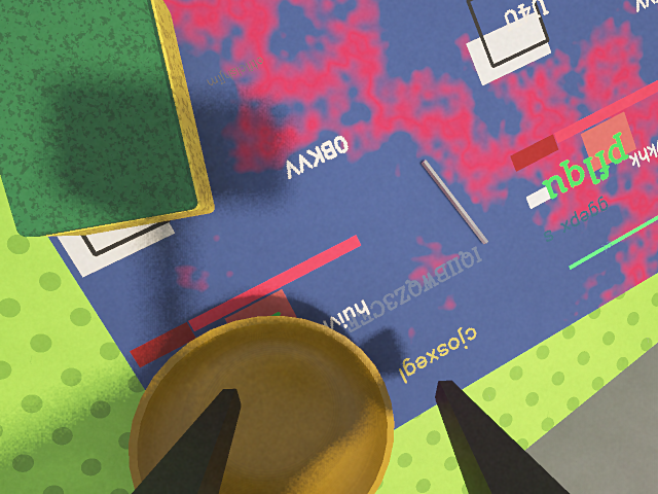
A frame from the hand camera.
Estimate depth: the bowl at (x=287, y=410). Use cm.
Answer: Maybe 12.7 centimetres.
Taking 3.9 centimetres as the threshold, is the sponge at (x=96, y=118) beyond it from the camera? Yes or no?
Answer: yes
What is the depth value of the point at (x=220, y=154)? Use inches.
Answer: 4.7 inches, roughly.
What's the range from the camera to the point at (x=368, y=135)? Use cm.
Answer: Maybe 12.8 centimetres.
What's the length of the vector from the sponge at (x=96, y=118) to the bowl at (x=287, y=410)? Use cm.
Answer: Estimated: 13.7 centimetres.
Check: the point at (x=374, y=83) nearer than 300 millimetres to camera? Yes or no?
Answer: yes
